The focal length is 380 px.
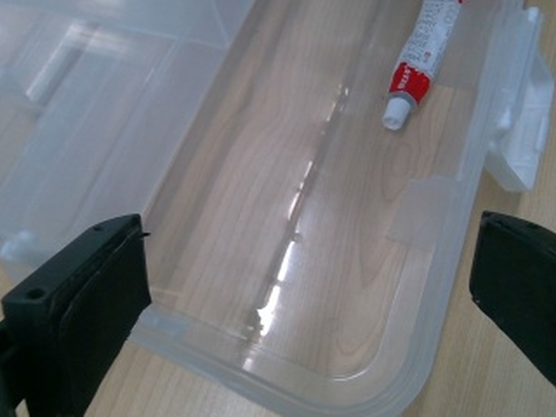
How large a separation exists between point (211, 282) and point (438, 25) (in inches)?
9.64

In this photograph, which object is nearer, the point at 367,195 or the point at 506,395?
the point at 506,395

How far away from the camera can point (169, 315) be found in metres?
0.24

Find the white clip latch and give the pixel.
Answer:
[527,105]

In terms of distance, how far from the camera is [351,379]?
0.22m

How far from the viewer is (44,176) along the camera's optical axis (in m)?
0.29

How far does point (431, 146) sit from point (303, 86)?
103mm

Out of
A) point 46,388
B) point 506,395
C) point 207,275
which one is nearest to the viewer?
point 46,388

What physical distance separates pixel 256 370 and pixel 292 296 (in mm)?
49

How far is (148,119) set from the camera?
296 millimetres

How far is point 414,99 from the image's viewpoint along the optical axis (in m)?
0.26

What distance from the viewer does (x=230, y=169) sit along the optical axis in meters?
0.27

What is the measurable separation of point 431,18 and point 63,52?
0.31 m

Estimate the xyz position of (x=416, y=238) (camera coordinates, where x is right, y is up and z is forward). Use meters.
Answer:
(0.086, -0.019, 0.237)

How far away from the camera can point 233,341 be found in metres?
0.23

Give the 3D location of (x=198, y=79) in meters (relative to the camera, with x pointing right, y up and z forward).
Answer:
(-0.064, 0.104, 0.302)

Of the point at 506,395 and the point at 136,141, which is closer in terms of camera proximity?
the point at 506,395

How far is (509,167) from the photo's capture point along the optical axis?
199 mm
